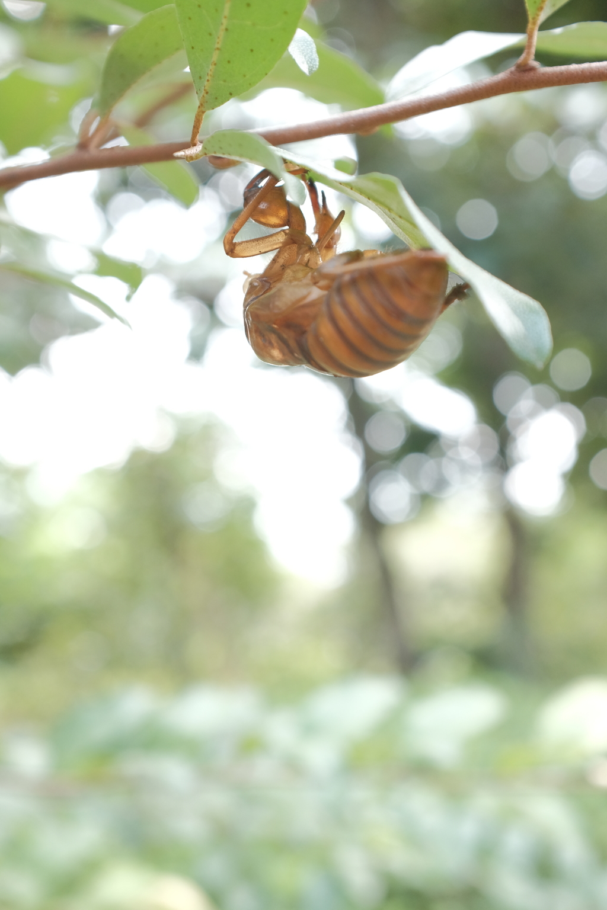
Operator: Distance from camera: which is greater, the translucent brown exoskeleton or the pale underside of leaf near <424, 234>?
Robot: The translucent brown exoskeleton
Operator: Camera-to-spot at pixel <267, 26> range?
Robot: 9.1 centimeters
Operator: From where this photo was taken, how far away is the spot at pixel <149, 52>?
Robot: 10.9 centimeters
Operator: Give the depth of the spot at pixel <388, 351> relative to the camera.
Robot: 9.8 centimeters
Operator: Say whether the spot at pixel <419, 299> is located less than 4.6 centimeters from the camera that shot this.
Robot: Nope
